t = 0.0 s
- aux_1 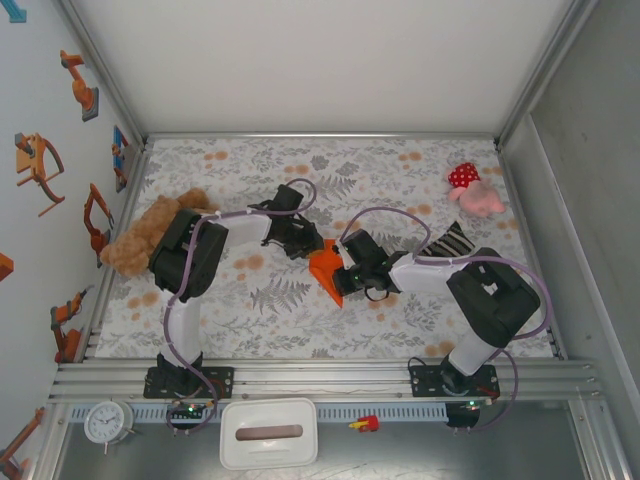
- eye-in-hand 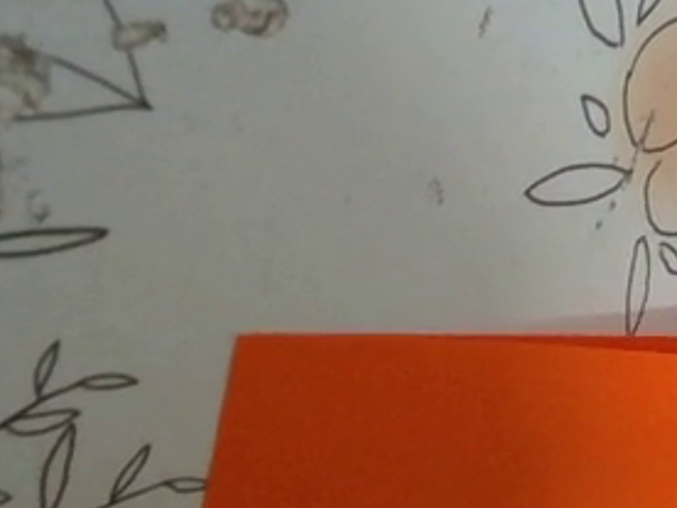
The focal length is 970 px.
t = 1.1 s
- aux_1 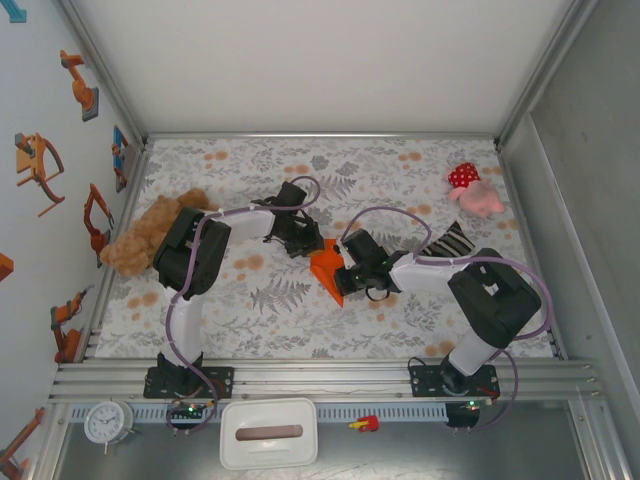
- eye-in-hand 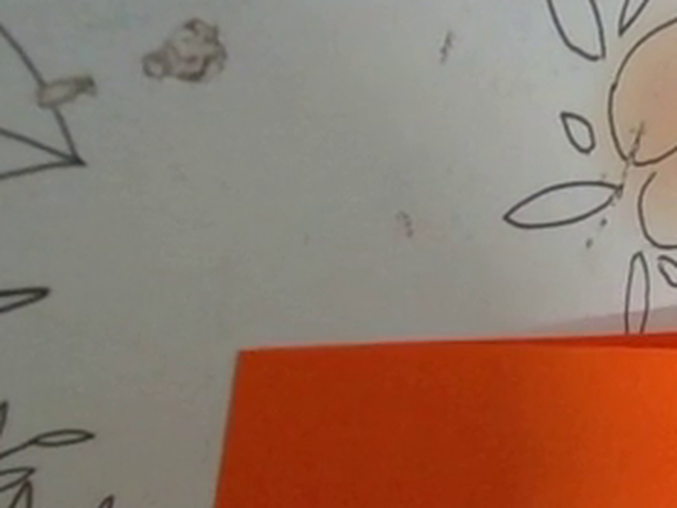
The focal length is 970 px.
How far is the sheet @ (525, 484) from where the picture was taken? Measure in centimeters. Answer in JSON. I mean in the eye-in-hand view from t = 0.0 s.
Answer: {"answer_cm": 8.4}
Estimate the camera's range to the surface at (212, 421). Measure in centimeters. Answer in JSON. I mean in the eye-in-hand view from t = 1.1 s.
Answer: {"answer_cm": 6.4}
